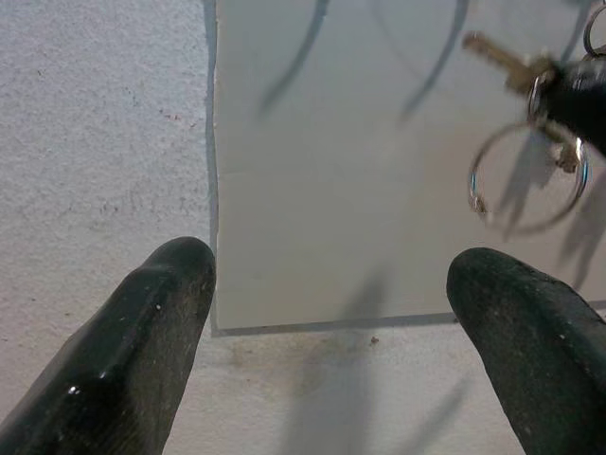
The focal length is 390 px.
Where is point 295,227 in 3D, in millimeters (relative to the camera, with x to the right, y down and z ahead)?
(-6, 0, 193)

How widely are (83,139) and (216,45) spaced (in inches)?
2.67

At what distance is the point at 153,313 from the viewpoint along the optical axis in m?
0.065

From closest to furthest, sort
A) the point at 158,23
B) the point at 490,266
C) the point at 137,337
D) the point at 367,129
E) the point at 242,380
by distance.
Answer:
the point at 137,337 → the point at 490,266 → the point at 158,23 → the point at 367,129 → the point at 242,380

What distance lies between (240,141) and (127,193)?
56mm

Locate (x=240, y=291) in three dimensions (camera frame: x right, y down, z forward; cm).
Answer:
(-3.5, 3.3, 20.2)

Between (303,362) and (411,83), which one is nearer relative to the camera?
(411,83)

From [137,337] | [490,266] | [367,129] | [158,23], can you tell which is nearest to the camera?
[137,337]

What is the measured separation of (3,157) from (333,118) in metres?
0.139

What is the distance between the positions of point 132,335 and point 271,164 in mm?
127

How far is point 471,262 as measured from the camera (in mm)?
92

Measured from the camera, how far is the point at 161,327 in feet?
0.218

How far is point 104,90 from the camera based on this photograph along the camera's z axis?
0.156 meters

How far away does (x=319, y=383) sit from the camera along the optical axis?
0.224m

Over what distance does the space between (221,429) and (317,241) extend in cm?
12.6

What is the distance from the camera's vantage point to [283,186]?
184 mm

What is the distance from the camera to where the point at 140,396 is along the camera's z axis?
0.061 metres

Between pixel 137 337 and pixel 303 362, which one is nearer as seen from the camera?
pixel 137 337

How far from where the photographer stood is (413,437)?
25.7cm

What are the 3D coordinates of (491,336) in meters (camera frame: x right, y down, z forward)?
(0.039, 0.023, 0.083)

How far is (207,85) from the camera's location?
16.2 centimetres

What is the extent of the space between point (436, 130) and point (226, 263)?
12.1cm

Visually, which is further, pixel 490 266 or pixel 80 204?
pixel 80 204
